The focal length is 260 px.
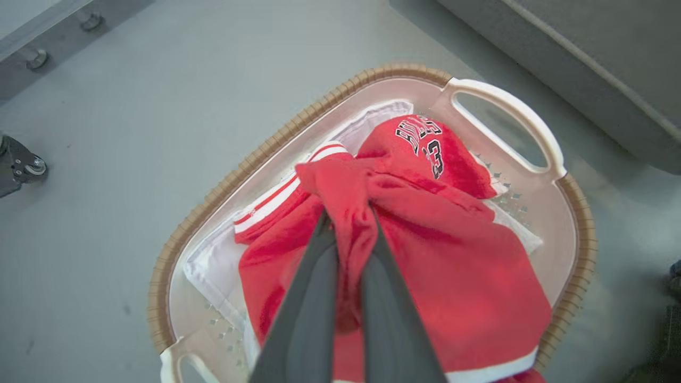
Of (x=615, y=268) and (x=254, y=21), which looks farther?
(x=254, y=21)

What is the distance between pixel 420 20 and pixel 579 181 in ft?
1.091

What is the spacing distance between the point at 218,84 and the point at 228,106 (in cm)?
4.0

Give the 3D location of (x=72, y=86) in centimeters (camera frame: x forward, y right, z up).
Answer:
(38.0, -41.9, 14.7)

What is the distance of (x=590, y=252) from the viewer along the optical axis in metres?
0.181

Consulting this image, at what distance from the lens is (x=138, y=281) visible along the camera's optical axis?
12.27 inches

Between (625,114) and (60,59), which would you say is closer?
(625,114)

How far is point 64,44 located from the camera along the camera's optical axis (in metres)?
0.402

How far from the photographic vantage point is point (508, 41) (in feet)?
1.227

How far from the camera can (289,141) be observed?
0.212m

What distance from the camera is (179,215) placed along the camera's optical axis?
331 mm

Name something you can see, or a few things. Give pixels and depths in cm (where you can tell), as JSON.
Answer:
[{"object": "basket", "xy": [320, 103], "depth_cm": 21.3}, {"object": "clothing", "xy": [452, 276]}]

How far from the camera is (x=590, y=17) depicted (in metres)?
0.261

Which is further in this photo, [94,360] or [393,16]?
[393,16]

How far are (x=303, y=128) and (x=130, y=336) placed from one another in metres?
0.332

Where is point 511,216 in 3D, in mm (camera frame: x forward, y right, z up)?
(249, 167, -35)

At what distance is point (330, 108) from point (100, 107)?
0.385m

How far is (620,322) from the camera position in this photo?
0.298 meters
